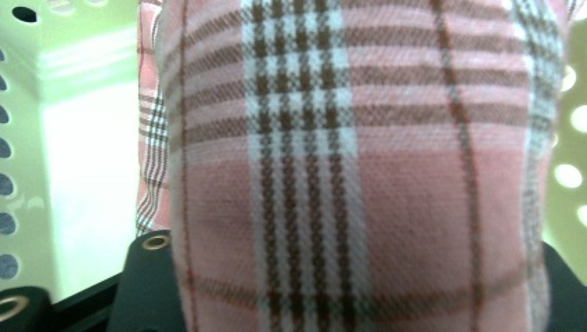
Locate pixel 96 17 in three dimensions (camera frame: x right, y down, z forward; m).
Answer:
(-0.090, -0.068, 0.136)

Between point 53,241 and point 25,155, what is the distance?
3.7 centimetres

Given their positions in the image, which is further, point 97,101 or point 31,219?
point 97,101

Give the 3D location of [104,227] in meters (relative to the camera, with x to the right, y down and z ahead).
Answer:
(-0.078, 0.025, 0.123)

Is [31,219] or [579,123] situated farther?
[579,123]

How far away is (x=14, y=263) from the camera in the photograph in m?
0.104

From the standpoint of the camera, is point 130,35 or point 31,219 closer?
point 31,219

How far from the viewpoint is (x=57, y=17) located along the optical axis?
132 millimetres

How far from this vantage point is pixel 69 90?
13.9 cm

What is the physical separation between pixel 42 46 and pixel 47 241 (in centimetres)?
9.1

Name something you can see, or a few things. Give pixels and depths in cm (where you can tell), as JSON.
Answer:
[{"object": "basket wall", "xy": [83, 172], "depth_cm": 12.9}, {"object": "plaid cloth", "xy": [346, 172]}]

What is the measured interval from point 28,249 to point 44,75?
8.2 centimetres

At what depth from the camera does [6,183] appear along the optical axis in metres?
0.110

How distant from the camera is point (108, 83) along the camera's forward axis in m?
0.140

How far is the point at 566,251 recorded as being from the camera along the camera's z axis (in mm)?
126

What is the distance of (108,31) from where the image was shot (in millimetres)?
142

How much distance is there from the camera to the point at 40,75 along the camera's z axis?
0.140 meters

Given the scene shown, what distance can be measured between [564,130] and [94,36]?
0.741ft
